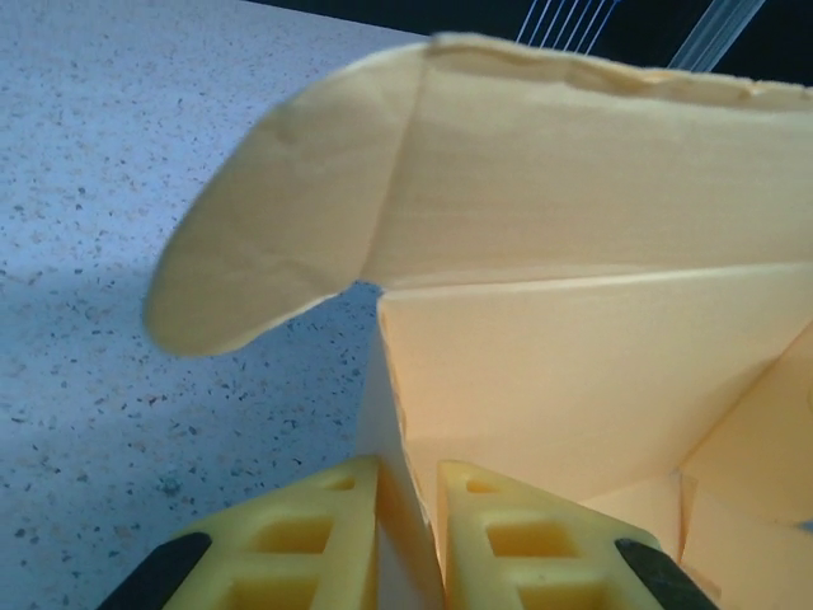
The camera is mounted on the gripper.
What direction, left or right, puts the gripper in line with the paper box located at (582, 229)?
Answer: right
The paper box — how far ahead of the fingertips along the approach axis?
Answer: 1.3 cm
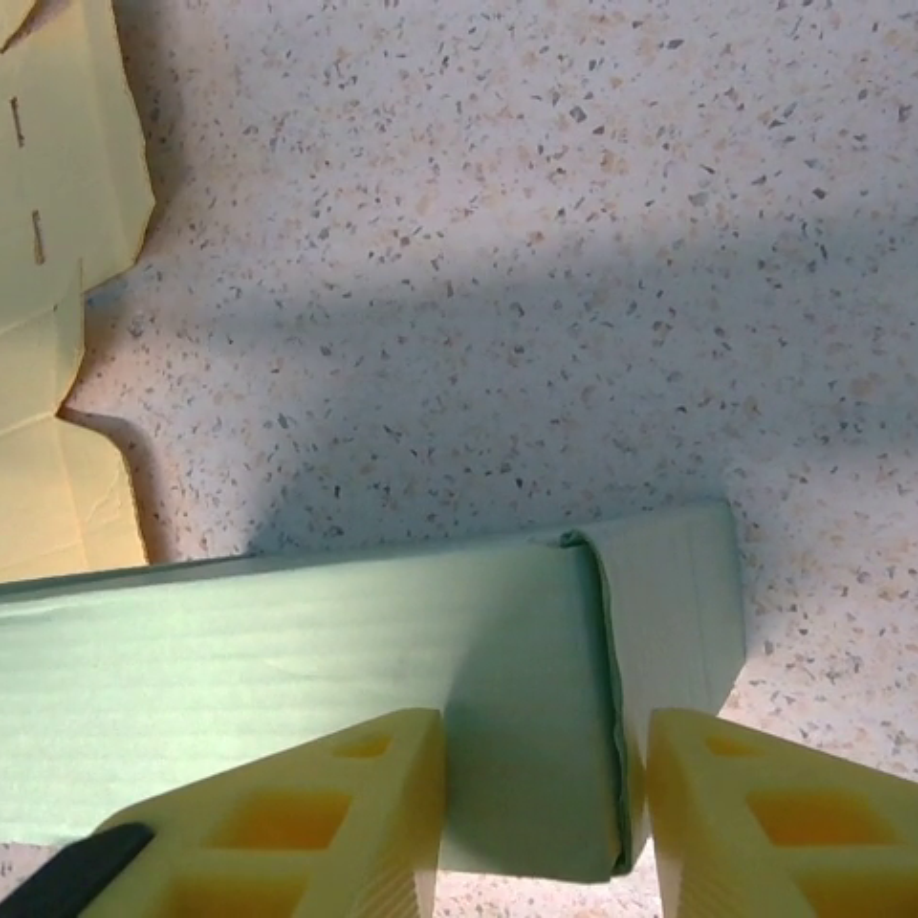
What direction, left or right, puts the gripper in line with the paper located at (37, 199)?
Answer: left
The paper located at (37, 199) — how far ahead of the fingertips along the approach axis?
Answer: 22.1 cm
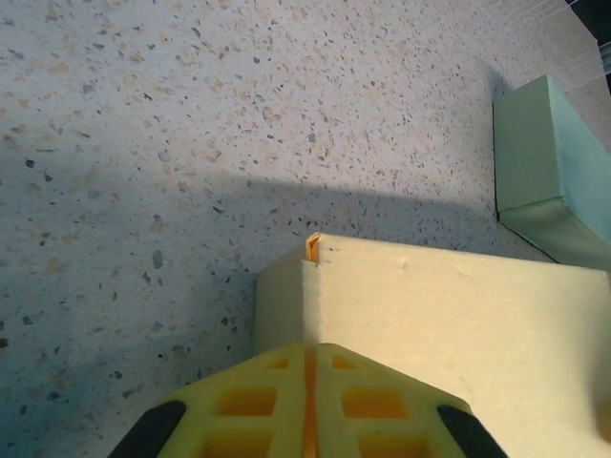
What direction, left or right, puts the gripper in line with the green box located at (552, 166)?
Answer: right
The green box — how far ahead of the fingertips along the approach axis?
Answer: 16.6 cm
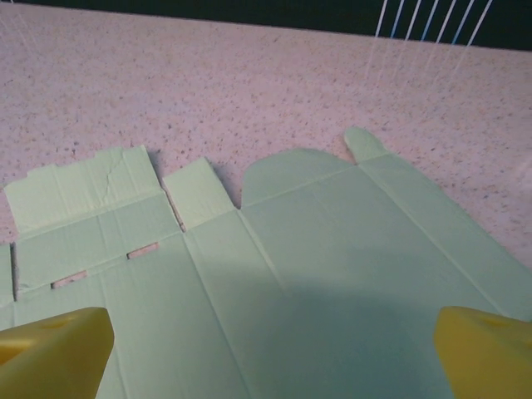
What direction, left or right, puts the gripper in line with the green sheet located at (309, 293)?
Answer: right
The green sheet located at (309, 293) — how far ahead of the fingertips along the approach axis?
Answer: 8.1 cm
